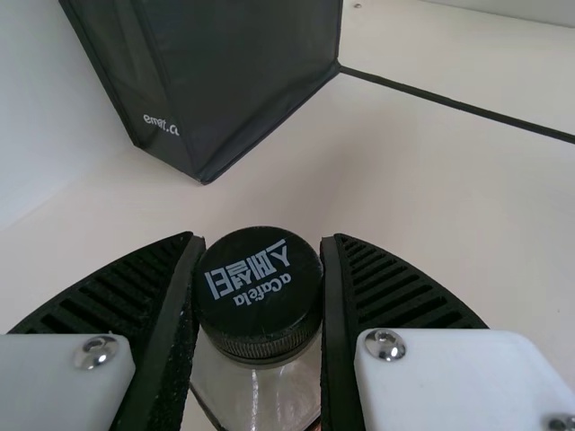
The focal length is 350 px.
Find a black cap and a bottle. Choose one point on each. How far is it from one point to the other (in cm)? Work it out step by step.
Black cap: pixel (258, 277), depth ~ 10.5 cm
Bottle: pixel (254, 381), depth ~ 11.3 cm
Gap across the image ~ 3.5 cm
Depth gap = 11.3 - 10.5 = 0.8 cm
Straight-line distance = sqrt(gap across the image**2 + depth gap**2) = sqrt(3.5**2 + 0.8**2) = 3.6 cm
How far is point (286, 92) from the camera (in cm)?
43.4
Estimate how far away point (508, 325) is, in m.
0.27
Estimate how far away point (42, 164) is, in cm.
37.1
